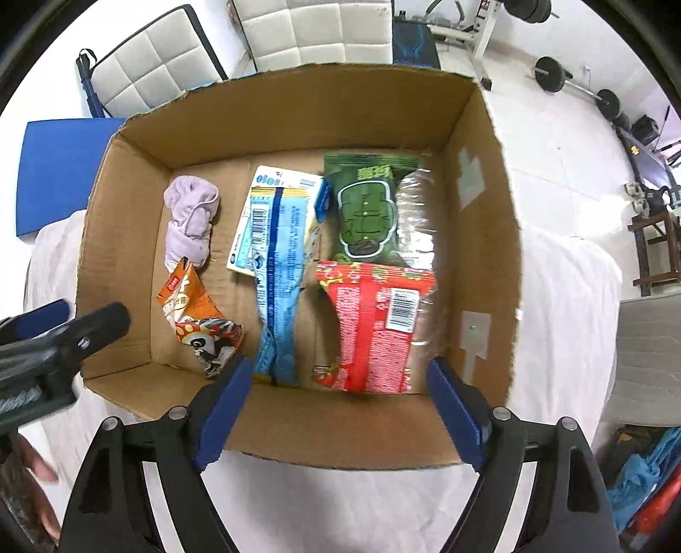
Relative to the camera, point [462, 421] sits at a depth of 7.1 centimetres.
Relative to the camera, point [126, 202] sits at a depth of 19.0 centimetres.
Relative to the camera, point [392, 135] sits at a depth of 20.0 centimetres.
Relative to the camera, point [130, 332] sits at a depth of 20.5 centimetres.
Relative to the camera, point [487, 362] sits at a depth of 13.9 centimetres.
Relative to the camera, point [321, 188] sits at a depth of 18.6 centimetres.
